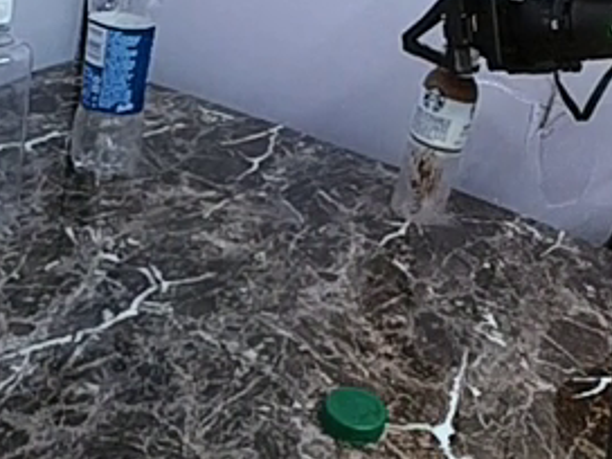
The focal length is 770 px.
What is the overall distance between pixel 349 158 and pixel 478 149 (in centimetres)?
16.7

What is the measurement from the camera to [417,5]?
2.864 ft

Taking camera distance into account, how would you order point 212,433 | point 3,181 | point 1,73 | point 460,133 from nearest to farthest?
point 212,433 → point 1,73 → point 3,181 → point 460,133

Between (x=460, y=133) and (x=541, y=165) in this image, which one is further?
(x=541, y=165)

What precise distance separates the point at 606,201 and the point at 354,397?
1.784ft

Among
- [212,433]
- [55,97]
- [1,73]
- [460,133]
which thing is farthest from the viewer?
[55,97]

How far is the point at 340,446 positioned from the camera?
1.426 feet

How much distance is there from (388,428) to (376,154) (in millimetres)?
537

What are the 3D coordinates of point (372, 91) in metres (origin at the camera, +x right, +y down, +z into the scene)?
(0.083, -0.165, 0.927)

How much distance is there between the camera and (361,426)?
439 mm

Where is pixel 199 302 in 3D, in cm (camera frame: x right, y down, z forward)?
(-7.3, 5.0, 52.8)

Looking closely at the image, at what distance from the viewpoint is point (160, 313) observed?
50.6 centimetres

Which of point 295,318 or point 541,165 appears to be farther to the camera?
point 541,165

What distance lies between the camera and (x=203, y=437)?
1.349 feet

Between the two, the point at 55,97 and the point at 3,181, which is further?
the point at 55,97

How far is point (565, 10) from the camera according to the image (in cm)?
56.3

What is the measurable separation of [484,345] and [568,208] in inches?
15.12

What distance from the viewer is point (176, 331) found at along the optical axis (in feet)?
1.612

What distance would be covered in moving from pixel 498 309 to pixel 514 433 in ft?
0.524

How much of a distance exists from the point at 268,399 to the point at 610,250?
0.549 metres

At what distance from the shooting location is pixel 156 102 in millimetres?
882

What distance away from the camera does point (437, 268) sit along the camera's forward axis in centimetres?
66.5

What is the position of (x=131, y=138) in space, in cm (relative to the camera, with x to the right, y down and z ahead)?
(-15.1, -7.9, 65.5)
